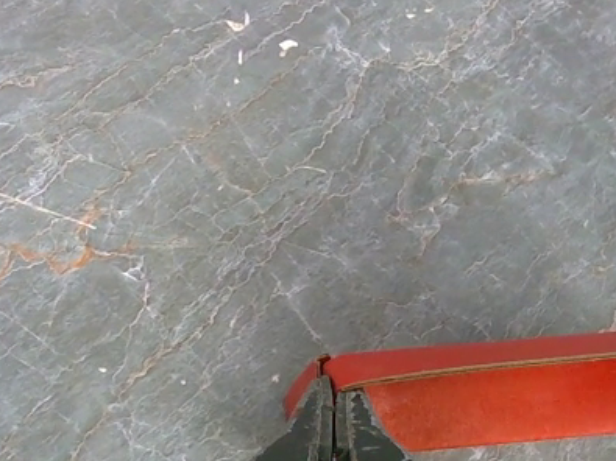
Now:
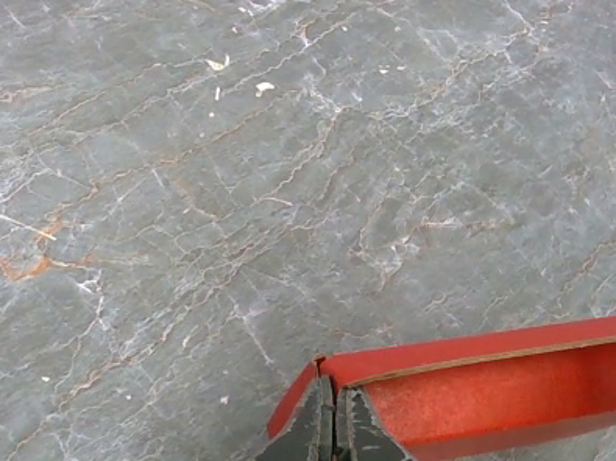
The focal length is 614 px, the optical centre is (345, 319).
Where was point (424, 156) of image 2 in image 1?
[458, 107]
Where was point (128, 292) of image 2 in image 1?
[172, 276]
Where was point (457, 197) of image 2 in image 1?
[494, 149]
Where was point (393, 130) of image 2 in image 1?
[424, 81]
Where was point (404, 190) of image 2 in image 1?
[439, 147]
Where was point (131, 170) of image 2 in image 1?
[162, 149]
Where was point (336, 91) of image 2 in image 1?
[362, 42]
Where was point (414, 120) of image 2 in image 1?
[445, 68]
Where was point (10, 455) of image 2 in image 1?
[78, 446]
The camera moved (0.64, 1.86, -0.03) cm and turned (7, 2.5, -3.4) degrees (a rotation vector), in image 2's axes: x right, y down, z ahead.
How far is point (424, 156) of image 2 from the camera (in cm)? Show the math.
Same point in image 1: (458, 107)
Lens distortion: small
With the camera's turn undone = (458, 107) rotated by (-7, -2.5, 3.4) degrees = (437, 195)
Disparity in y = 195 - 156 = 39 px
Pixels from centre = 195 - 319 = -124 px
Depth = (focal length * move down - pixels from centre * move ahead) / disparity = (614 * 1.86 - (-124) * (-0.03)) / 39 = (1142.04 - 3.72) / 39 = 1138.32 / 39 = 29.2 cm
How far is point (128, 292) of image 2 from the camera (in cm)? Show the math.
Same point in image 1: (172, 276)
Lens distortion: small
With the camera's turn undone = (172, 276) rotated by (-7, -2.5, 3.4) degrees = (144, 340)
Disparity in y = 340 - 292 = 48 px
Pixels from centre = 340 - 319 = 21 px
Depth = (focal length * move down - pixels from centre * move ahead) / disparity = (614 * 1.86 - 21 * (-0.03)) / 48 = (1142.04 - (-0.63)) / 48 = 1142.67 / 48 = 23.8 cm
